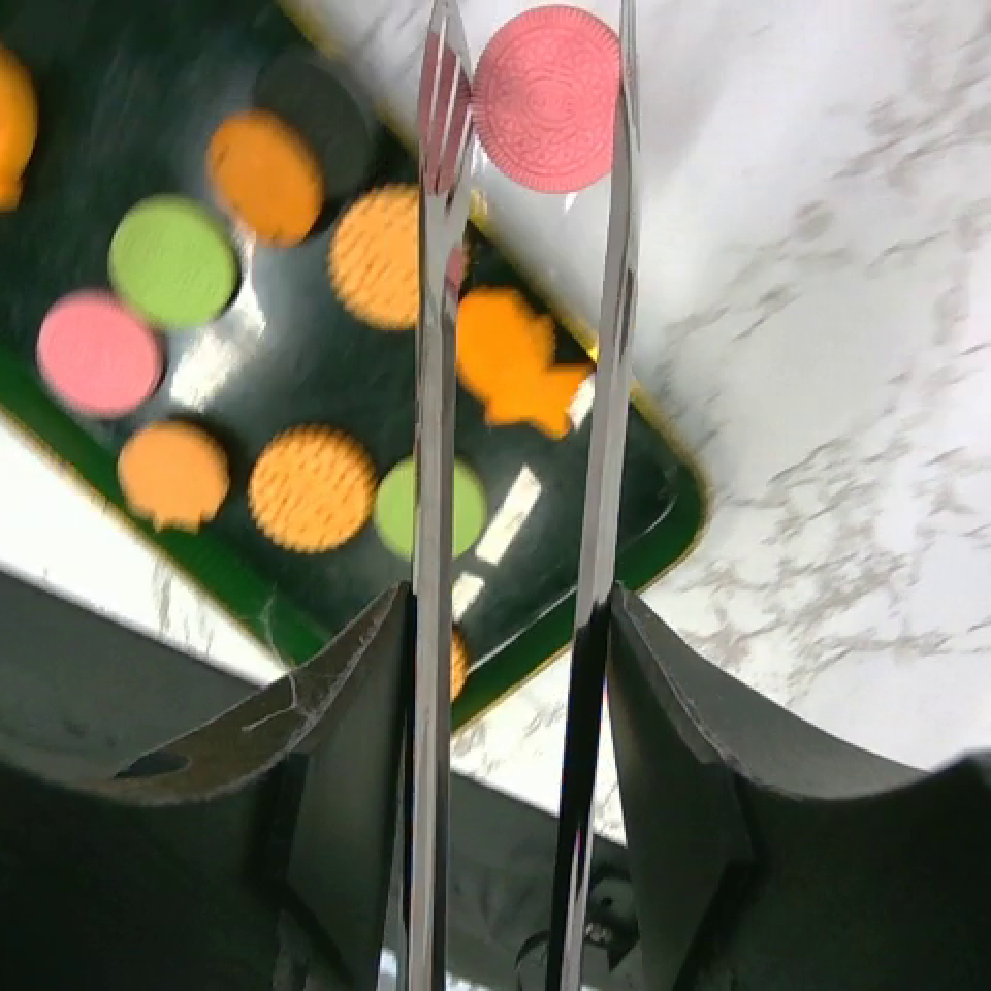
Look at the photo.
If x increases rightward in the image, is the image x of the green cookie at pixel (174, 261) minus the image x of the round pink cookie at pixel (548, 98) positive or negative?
negative
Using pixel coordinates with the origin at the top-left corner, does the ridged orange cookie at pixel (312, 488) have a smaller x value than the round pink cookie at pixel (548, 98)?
yes
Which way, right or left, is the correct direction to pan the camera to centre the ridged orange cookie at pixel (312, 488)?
left
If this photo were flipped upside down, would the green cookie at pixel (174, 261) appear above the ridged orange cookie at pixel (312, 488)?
no
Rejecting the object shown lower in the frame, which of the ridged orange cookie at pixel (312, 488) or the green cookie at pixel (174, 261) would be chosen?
the green cookie
